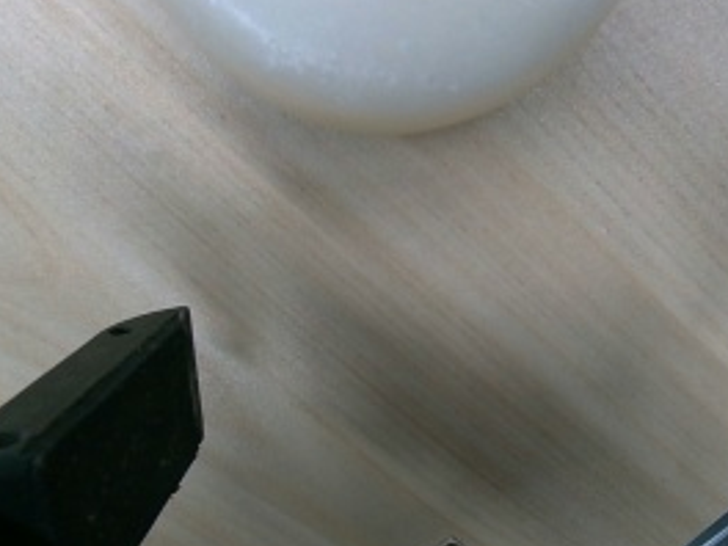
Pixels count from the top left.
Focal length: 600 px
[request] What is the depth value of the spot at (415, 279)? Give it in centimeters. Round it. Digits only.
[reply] 11
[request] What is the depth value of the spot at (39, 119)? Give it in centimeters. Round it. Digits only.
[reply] 11
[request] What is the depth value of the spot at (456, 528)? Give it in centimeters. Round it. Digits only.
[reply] 13
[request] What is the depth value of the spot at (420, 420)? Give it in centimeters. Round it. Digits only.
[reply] 12
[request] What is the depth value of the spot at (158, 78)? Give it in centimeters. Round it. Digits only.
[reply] 10
